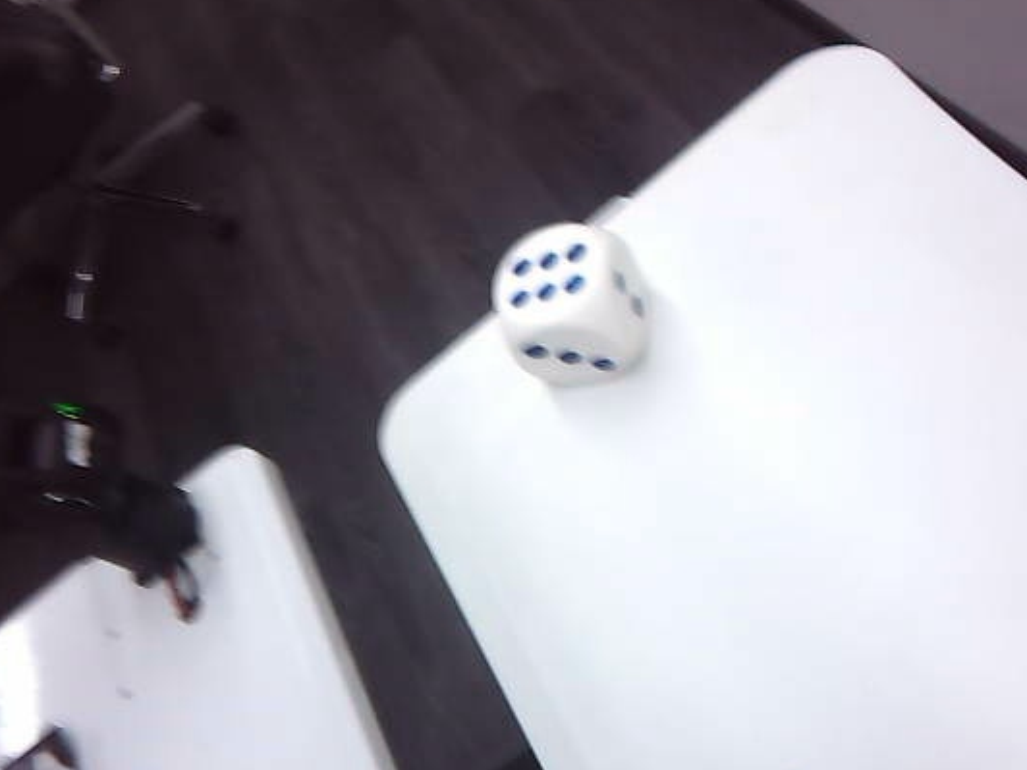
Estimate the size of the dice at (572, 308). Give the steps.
True size: about 10.9 cm
Endpoints: (546, 229), (596, 381)
Size in the image = sqrt((596 - 546)^2 + (381 - 229)^2) = 160 px
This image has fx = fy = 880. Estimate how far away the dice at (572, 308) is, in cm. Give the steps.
Depth = focal length * true size / size in the image = 880 * 10.9 / 160 = 60.0 cm
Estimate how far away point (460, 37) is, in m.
2.146
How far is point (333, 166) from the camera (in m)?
2.181
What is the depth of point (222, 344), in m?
2.108
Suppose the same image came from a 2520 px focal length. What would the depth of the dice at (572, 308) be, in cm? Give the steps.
Depth = focal length * true size / size in the image = 2520 * 10.9 / 160 = 171.7 cm
